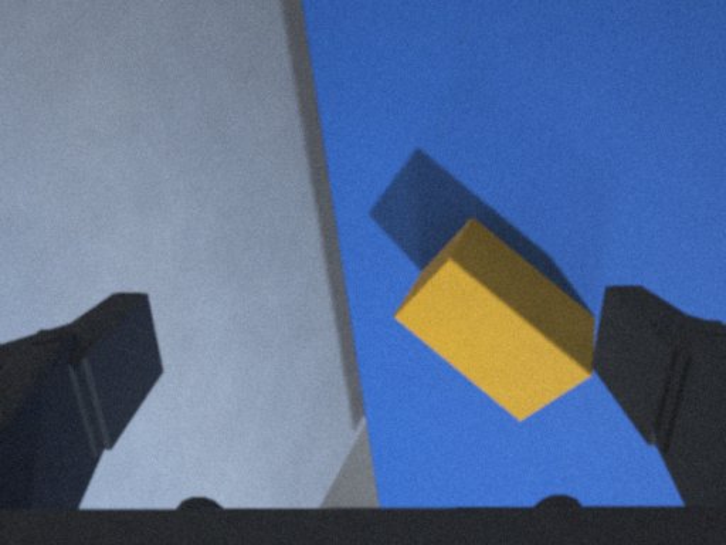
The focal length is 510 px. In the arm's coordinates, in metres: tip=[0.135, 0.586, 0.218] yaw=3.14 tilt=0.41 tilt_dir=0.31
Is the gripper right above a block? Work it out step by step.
Block: at (499, 322)
Spot straight below the gripper: (511, 126)
Error right in the image ≈ 0.011 m, ignoring height (the point only appears left of the landing spot because of the viewpoint)
Error up in the image ≈ -0.082 m
Image right, in the arm's axes = (cos(yaw), sin(yaw)) = (cos(3.14), sin(3.14)) = (-1.000, 0.002)
Image up, in the arm's axes = (-sin(yaw), cos(yaw)) = (-0.002, -1.000)
Move = error right · image right + error up · image up = 0.011 · (-1.000, 0.002) + (-0.082) · (-0.002, -1.000) = (-0.011, 0.082) m
New position = tip + move = (0.135, 0.586) + (-0.011, 0.082) = (0.124, 0.668) m
Distance to move = √((-0.011)² + 0.082²) = 0.083 m
Lined up (within 0.02 m)? 0.083 ≥ 0.02, so no
